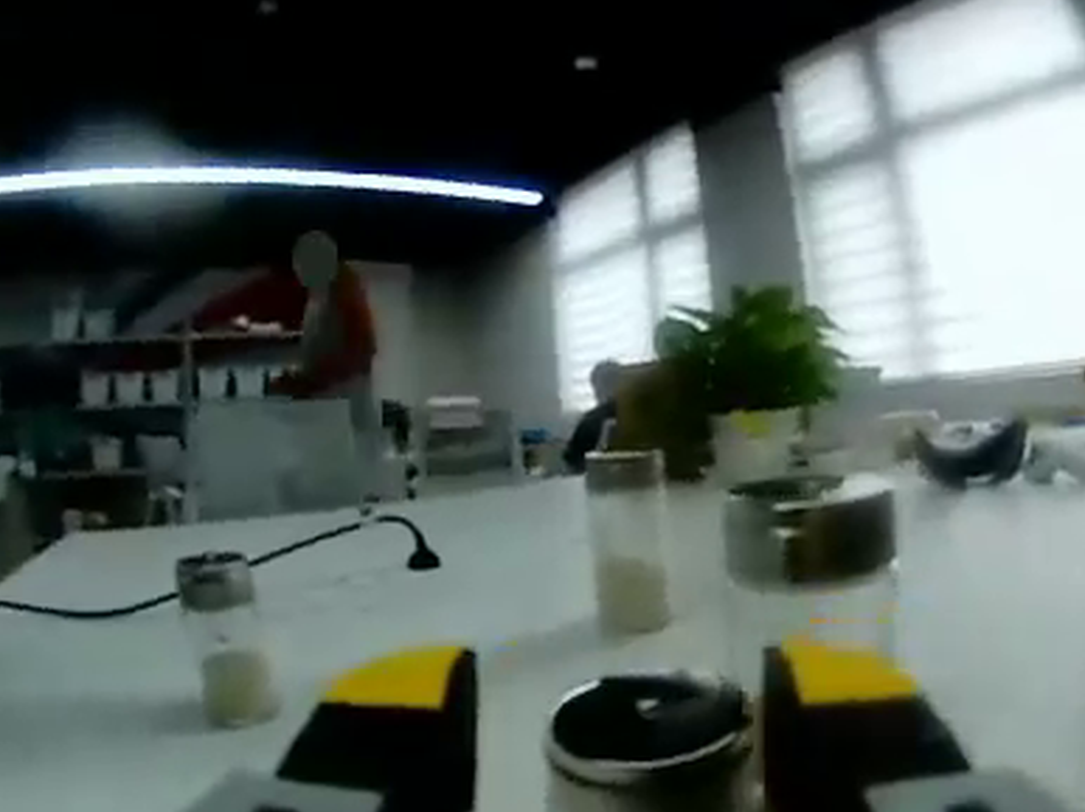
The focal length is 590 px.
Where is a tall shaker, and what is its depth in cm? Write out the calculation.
Pixel: (625, 546)
Opposite edges: (593, 541), (668, 539)
Apparent size = sqrt((668 - 593)^2 + (541 - 539)^2) = 75 px
Actual size: about 5.2 cm
Depth = focal length * actual size / apparent size = 590 * 5.2 / 75 = 40.9 cm
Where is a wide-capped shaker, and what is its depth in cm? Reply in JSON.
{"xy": [810, 560], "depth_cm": 14.8}
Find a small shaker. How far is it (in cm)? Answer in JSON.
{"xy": [226, 636], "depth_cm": 22.8}
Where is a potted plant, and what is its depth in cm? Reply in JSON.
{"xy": [751, 355], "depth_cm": 103.3}
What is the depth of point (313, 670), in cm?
31.0
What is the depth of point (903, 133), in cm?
230.2
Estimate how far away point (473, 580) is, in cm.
53.7
